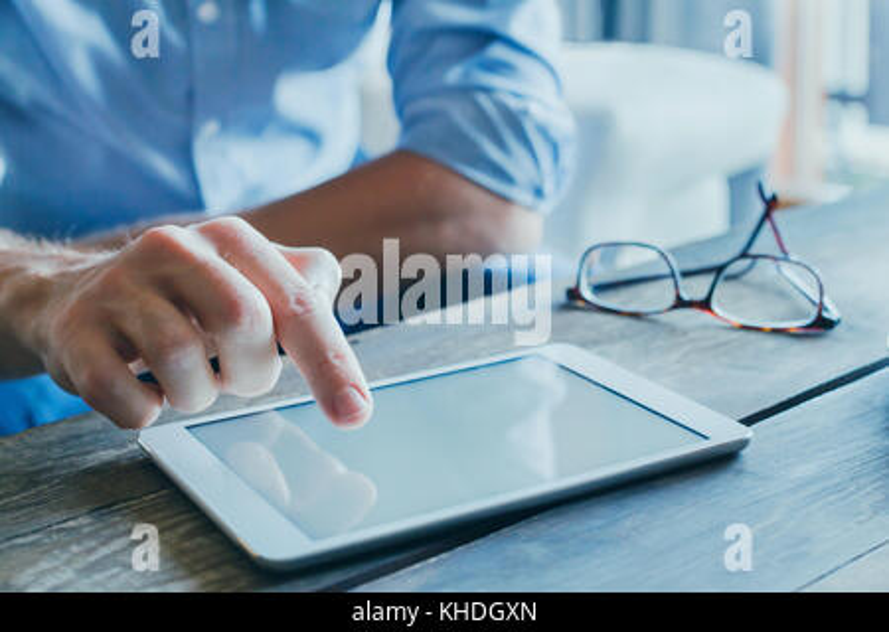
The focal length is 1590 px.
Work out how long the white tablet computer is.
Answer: The longest side of the white tablet computer is approximately 212 millimetres.
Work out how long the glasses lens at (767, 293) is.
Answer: The longest side of the glasses lens at (767, 293) is approximately 52 millimetres.
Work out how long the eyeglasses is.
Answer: The longest side of the eyeglasses is approximately 127 millimetres.
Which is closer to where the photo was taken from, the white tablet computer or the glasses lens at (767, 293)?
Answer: Of the white tablet computer and the glasses lens at (767, 293), the camera is closer to the white tablet computer.
